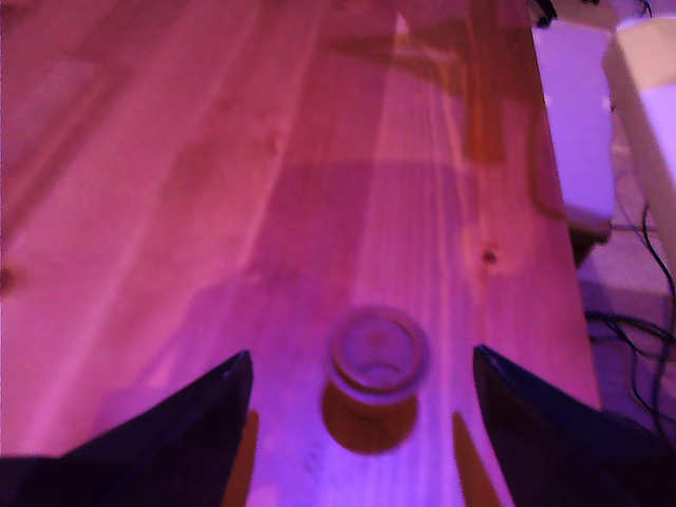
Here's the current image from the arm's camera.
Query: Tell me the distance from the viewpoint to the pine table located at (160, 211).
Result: Its depth is about 20.0 centimeters.
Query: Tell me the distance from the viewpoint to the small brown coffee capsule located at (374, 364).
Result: Its depth is about 13.4 centimeters.
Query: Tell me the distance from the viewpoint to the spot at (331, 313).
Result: Its depth is about 17.2 centimeters.
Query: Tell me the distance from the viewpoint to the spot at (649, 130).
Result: Its depth is about 21.6 centimeters.
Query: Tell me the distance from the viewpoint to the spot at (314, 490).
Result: Its depth is about 13.7 centimeters.
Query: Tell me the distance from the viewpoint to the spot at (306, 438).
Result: Its depth is about 14.6 centimeters.
